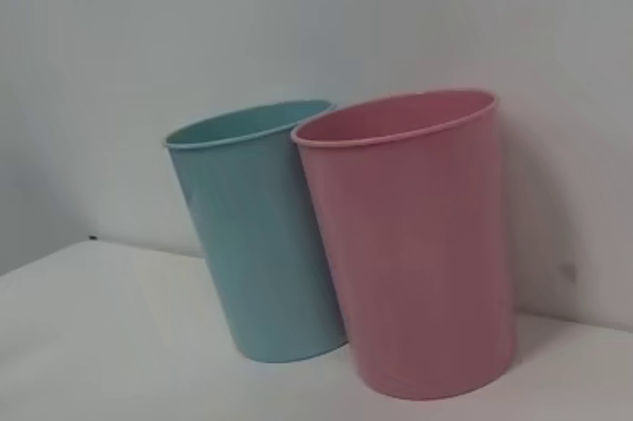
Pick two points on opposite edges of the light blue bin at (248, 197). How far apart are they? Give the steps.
Real size ≈ 26.3 cm
Edges: (247, 109), (262, 361)
Size in pixels = √((262 - 247)² + (361 - 109)²) = 252 px
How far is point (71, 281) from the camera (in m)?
0.964
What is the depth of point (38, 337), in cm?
79.3
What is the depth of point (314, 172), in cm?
49.0
